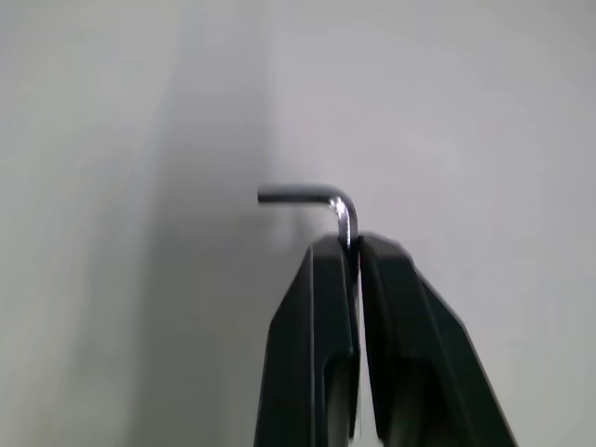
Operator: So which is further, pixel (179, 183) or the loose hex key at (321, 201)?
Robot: pixel (179, 183)
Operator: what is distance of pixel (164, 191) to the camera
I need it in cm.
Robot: 14 centimeters
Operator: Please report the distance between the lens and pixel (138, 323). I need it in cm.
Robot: 12 centimeters
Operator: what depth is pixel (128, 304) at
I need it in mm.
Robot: 126 millimeters
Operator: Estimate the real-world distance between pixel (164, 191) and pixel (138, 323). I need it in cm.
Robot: 5 centimeters
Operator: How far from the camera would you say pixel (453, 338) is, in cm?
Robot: 6 centimeters
